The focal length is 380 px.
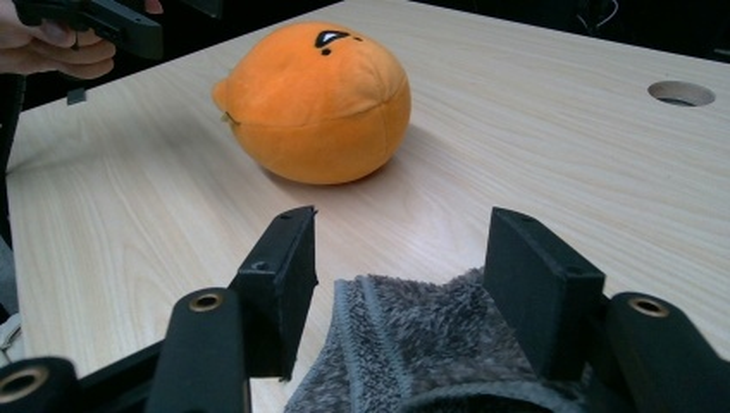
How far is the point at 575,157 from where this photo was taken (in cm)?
28.9

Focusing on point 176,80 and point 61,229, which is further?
point 176,80

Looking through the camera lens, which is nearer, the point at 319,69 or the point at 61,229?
the point at 319,69

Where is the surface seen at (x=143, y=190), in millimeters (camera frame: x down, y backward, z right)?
(-14, -320, -190)

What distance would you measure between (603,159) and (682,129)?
8.0 centimetres

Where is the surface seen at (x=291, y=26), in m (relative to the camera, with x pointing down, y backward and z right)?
(-0.122, -0.253, -0.049)

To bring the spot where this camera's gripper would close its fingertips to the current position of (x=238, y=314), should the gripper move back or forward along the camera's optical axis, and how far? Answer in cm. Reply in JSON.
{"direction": "back", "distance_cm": 4.8}

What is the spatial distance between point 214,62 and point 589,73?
474 millimetres

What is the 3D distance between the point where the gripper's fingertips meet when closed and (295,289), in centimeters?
4.2

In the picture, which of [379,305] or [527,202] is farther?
[527,202]

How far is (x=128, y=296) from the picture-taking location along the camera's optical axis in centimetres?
23.7

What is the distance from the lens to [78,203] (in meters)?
0.315

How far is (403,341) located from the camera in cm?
15.5

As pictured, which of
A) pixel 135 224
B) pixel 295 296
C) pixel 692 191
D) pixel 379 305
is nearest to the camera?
pixel 295 296

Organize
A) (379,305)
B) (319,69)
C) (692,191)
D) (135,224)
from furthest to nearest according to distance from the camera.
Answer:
(135,224)
(692,191)
(319,69)
(379,305)

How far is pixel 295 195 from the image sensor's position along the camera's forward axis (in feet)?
0.961

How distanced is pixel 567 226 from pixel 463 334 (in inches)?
5.03

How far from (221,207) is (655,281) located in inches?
11.37

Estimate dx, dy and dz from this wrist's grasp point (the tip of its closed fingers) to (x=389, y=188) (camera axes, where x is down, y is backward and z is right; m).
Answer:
(-0.020, -0.174, 0.011)

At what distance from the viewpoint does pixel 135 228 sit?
285 millimetres

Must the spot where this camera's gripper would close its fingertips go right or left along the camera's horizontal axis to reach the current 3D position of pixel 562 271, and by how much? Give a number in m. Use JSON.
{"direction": "right", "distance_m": 0.029}

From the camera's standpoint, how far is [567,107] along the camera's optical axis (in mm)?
342

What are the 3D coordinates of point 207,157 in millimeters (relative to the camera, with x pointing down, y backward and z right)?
(-45, -347, -146)

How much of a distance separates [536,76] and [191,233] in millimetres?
366

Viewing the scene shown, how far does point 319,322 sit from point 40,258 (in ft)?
0.727

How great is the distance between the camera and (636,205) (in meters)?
0.246

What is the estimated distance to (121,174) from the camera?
342 millimetres
